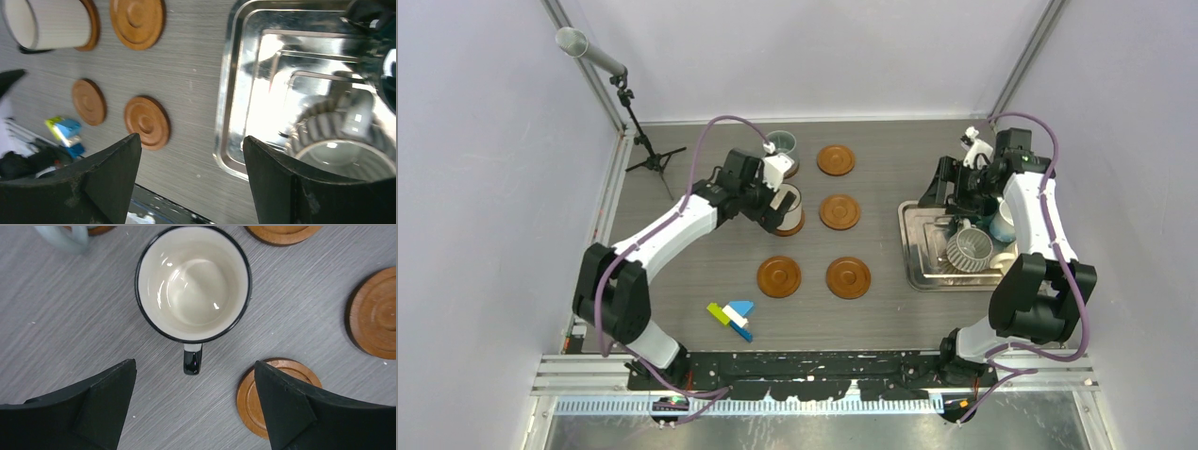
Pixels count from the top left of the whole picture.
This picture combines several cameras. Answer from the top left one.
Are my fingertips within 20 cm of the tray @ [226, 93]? yes
